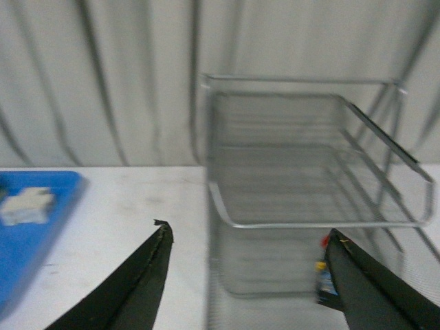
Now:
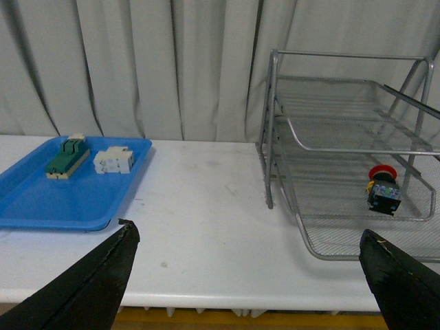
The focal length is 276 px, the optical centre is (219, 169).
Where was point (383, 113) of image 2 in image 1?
[351, 138]
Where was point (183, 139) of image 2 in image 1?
[124, 164]
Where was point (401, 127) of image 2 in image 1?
[370, 162]
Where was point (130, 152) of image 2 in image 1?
[48, 196]
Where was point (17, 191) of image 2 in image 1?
out of view
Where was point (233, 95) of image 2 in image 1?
[173, 119]
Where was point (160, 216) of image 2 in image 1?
[71, 292]
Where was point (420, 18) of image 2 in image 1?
[392, 24]
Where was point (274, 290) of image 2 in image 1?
out of view
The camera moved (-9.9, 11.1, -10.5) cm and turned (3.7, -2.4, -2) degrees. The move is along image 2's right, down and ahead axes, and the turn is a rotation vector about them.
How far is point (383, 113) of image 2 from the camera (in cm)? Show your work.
Match in image 1: (351, 138)
Lens distortion: small
Corrected for the turn = (351, 138) rotated by (-3.7, 2.4, 2) degrees = (366, 160)
Disparity in y = 160 - 113 = 47 px
Pixels from centre = 160 - 169 = -9 px
Depth = (focal length * move down - pixels from centre * move ahead) / disparity = (276 * 11.1 - (-9) * (-10.5)) / 47 = (3063.6 - 94.5) / 47 = 2969.1 / 47 = 63.2 cm
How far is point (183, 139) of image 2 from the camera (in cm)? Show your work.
Match in image 1: (124, 164)
Lens distortion: small
Corrected for the turn = (124, 164) rotated by (-3.7, 2.4, 2) degrees = (137, 179)
Disparity in x = 137 - 183 = -46 px
Pixels from centre = 137 - 219 = -82 px
Depth = (focal length * move right - pixels from centre * move ahead) / disparity = (276 * (-9.9) - (-82) * (-10.5)) / (-46) = (-2732.4 - 861) / (-46) = -3593.4 / (-46) = 78.1 cm
